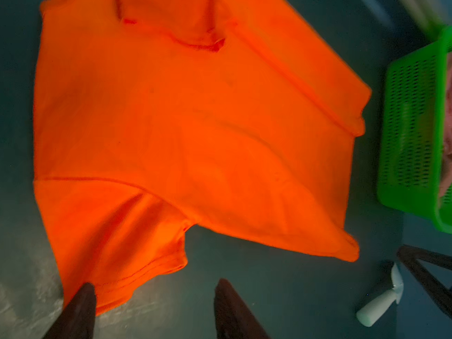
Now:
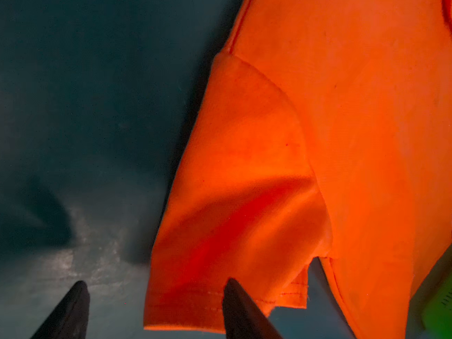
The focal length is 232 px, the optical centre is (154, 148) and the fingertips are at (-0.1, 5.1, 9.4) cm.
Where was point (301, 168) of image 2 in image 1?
[128, 193]
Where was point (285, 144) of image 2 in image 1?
[103, 190]
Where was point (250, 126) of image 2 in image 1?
[69, 198]
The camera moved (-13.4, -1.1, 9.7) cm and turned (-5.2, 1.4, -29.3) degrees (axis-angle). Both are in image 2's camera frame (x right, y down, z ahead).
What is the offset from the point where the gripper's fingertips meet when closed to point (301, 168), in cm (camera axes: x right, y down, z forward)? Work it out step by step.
In image 1: (128, 193)
Lens distortion: small
Corrected for the turn = (128, 193) rotated by (5.2, -1.4, 29.3) degrees = (109, 153)
Parallax in x = 109 − 301 = -192 px
Pixels from centre = 109 − 154 = -45 px
Depth = (focal length × move right − pixels from centre × move ahead) / parallax = (232 × (-13.4) − (-45) × 9.7) / (-192) = (-3108.8 − (-436.5)) / (-192) = -2672.3 / (-192) = 13.9 cm
Right of the camera = (x − centre x) × depth / focal length = (301 − 154) × 13.9 / 232 = 8.8 cm
Down from the camera = (y − centre y) × depth / focal length = (168 − 148) × 13.9 / 232 = 1.2 cm
From the fingertips = (right, down, depth) − fingertips = (8.8, 1.2, 13.9) − (-0.1, 5.1, 9.4) = (8.9, -3.9, 4.5) cm
Would closing now pinch that exact spot? no
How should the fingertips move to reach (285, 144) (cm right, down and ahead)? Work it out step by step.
In image 1: (103, 190)
Lens distortion: small
Corrected for the turn = (103, 190) rotated by (5.2, -1.4, 29.3) degrees = (89, 138)
Parallax in x = 89 − 285 = -196 px
Pixels from centre = 89 − 154 = -65 px
Depth = (focal length × move right − pixels from centre × move ahead) / parallax = (232 × (-13.4) − (-65) × 9.7) / (-196) = (-3108.8 − (-630.5)) / (-196) = -2478.3 / (-196) = 12.6 cm
Right of the camera = (x − centre x) × depth / focal length = (285 − 154) × 12.6 / 232 = 7.1 cm
Down from the camera = (y − centre y) × depth / focal length = (144 − 148) × 12.6 / 232 = -0.2 cm
From the fingertips = (right, down, depth) − fingertips = (7.1, -0.2, 12.6) − (-0.1, 5.1, 9.4) = (7.2, -5.3, 3.2) cm
Would closing now pinch that exact spot? no
